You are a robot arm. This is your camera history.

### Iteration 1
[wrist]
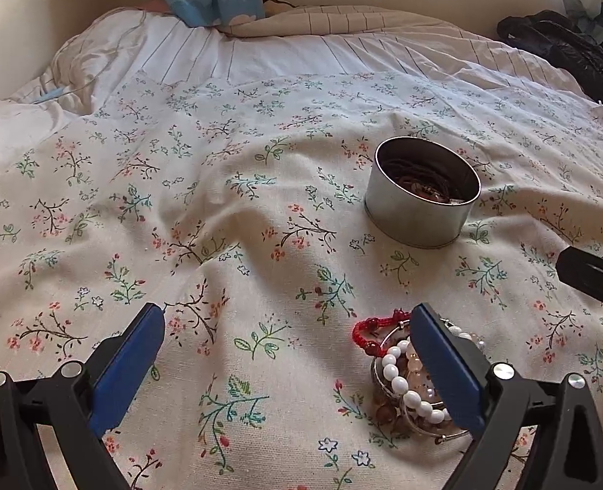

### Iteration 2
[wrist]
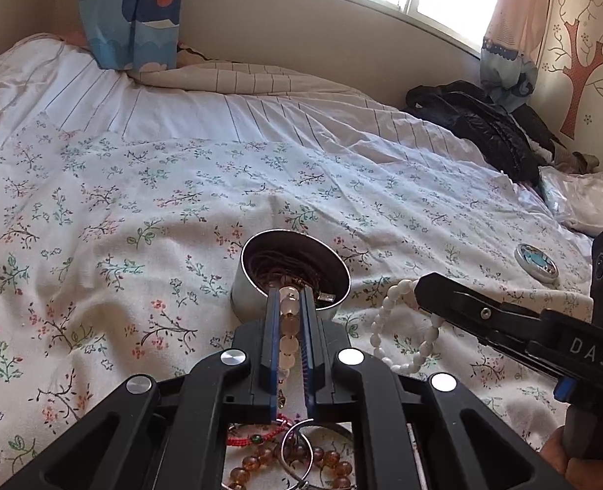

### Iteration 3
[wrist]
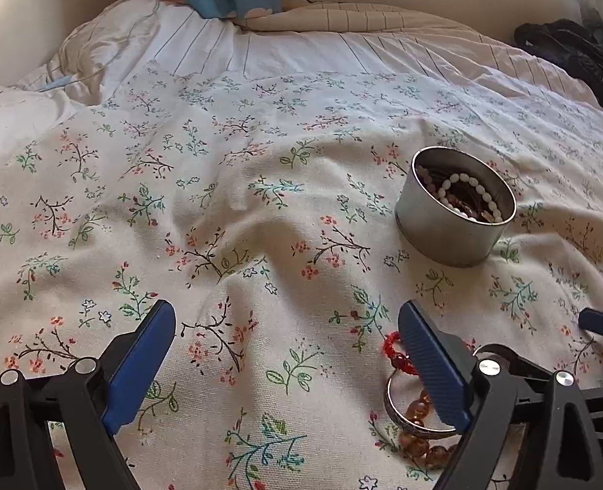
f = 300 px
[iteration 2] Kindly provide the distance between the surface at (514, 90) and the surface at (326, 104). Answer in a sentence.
That's roughly 106.0 centimetres.
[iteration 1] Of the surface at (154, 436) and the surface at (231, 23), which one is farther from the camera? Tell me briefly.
The surface at (231, 23).
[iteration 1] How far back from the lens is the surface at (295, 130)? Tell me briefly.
Somewhere near 31.9 centimetres.
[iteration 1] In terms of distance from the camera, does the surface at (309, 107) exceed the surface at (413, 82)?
no
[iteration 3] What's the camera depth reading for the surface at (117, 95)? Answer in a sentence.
I'd say 37.6 centimetres.
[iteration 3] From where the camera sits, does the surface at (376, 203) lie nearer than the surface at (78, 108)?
yes
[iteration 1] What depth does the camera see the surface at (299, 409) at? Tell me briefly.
13.8 centimetres from the camera.
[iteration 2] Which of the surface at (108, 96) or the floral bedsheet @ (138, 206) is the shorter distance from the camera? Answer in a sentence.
I'd say the floral bedsheet @ (138, 206).
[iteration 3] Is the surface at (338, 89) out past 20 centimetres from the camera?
yes
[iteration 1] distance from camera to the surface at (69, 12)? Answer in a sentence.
It's about 49.5 centimetres away.
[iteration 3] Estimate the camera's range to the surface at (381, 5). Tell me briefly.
Roughly 71.1 centimetres from the viewpoint.
